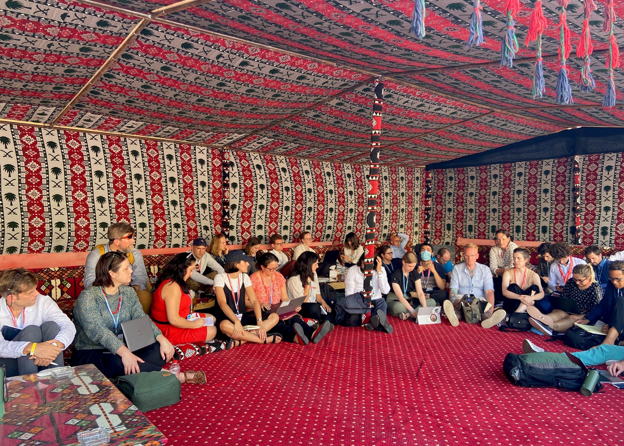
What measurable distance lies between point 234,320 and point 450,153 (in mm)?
6578

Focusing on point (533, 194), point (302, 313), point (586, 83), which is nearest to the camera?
point (586, 83)

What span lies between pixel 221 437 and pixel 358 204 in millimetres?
7474

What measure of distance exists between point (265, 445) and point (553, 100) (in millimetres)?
5344

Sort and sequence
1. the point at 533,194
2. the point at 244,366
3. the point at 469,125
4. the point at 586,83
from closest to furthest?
the point at 586,83 → the point at 244,366 → the point at 469,125 → the point at 533,194

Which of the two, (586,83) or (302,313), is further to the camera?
(302,313)

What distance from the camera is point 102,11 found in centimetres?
343

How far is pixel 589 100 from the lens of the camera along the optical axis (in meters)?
5.87

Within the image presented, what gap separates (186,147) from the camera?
7.50 metres

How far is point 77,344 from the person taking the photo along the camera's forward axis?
158 inches

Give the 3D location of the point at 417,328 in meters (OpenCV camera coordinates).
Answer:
(1.32, 1.32, 6.05)

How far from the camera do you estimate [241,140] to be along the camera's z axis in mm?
7609

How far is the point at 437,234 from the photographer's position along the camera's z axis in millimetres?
11359

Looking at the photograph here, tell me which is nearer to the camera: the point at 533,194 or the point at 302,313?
the point at 302,313

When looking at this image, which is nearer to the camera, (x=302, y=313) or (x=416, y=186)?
(x=302, y=313)

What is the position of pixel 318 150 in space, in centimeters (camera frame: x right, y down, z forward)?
(12, -130, 869)

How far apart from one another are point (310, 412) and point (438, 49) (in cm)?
319

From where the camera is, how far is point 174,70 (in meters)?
4.55

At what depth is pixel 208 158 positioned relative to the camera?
307 inches

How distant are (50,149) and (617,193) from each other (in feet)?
29.5

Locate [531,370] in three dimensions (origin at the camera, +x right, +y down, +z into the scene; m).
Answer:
(1.85, 1.24, 4.09)

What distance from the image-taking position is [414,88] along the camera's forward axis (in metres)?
5.88

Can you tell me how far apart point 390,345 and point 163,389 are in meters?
2.64
